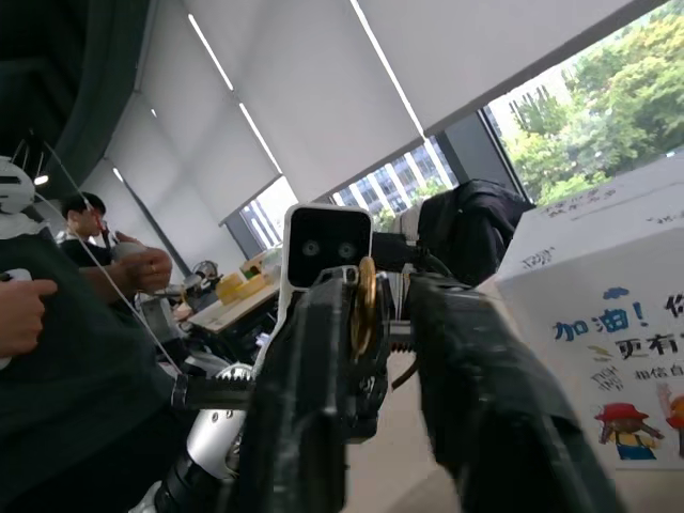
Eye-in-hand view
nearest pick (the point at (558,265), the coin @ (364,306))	The coin @ (364,306)
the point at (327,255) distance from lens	20 cm
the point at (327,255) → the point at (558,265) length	10 cm
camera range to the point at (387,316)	9 cm
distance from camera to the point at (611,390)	20 cm
